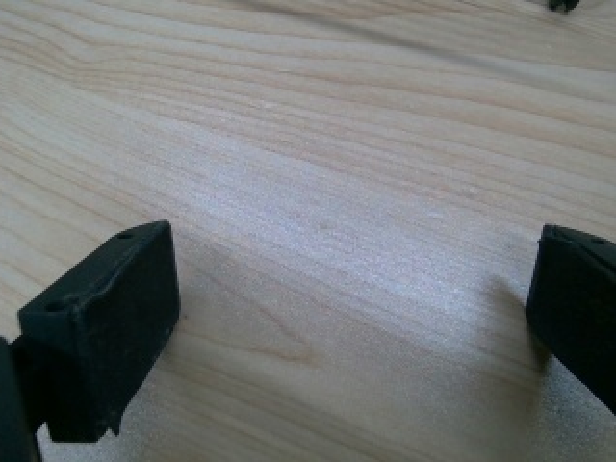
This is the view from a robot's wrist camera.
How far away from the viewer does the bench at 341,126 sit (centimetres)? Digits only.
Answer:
12.5
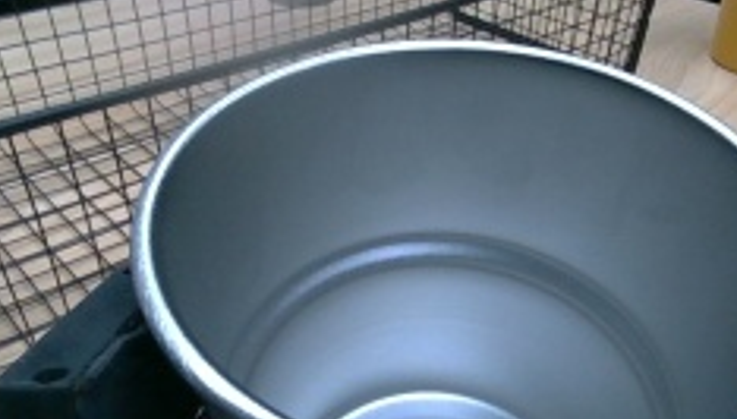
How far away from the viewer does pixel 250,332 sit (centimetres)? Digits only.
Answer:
10.1
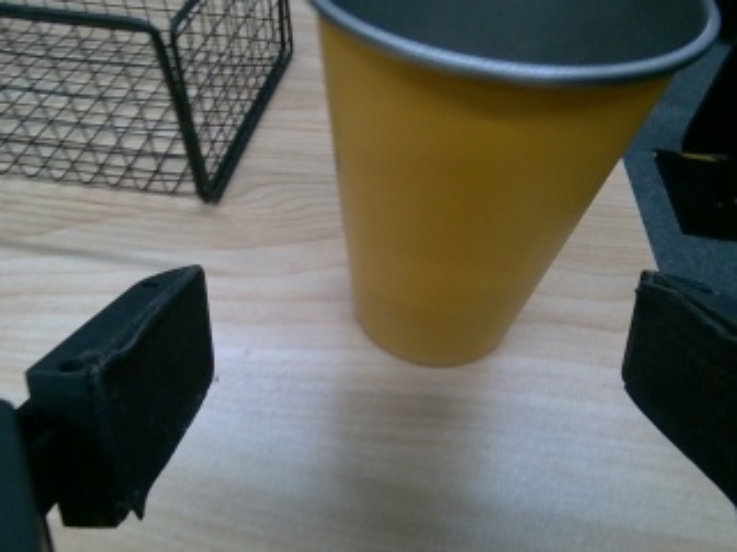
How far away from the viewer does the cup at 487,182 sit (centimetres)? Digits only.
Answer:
10.0
